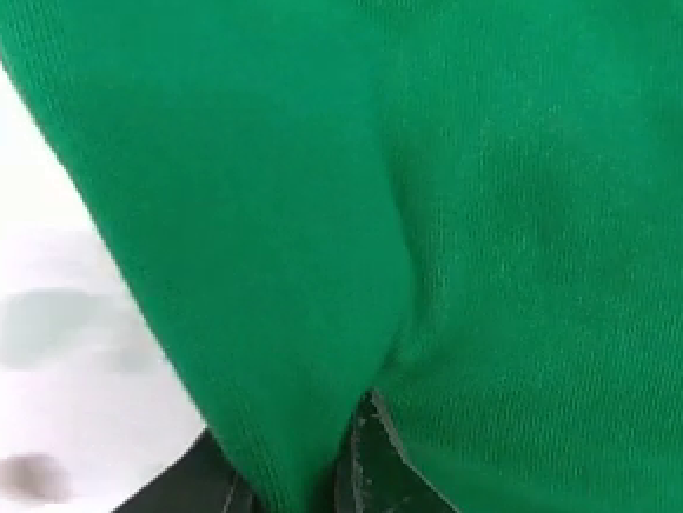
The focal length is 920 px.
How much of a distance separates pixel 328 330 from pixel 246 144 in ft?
0.10

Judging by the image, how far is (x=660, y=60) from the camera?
0.464 ft

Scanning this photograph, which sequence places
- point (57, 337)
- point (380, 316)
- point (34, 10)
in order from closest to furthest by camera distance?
point (34, 10) → point (380, 316) → point (57, 337)

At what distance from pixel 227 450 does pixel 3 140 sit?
0.08 m

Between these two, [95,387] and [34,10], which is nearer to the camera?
[34,10]

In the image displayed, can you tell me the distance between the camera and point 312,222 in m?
0.14

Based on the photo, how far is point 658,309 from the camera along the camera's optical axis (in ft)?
0.47

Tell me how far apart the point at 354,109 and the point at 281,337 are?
0.121 feet

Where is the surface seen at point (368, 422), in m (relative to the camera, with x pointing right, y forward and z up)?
(0.004, 0.126, -0.023)

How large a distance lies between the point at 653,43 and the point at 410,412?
0.228 ft

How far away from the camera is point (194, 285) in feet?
0.41

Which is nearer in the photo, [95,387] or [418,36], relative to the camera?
[418,36]

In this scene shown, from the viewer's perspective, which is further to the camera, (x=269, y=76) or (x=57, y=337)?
(x=57, y=337)

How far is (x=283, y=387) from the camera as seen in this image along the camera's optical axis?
125 mm

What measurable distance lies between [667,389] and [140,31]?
9.6cm

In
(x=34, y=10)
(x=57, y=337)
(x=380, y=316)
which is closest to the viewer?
(x=34, y=10)

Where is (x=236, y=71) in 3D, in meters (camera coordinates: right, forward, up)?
(-0.015, 0.132, 0.026)

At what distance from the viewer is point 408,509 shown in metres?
0.09

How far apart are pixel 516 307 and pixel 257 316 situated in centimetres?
4.3

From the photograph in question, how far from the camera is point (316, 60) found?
0.450 feet

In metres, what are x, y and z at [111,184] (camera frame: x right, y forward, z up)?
(-0.031, 0.123, 0.010)

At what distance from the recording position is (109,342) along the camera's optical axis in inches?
6.40

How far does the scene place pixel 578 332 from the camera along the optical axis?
0.14 metres
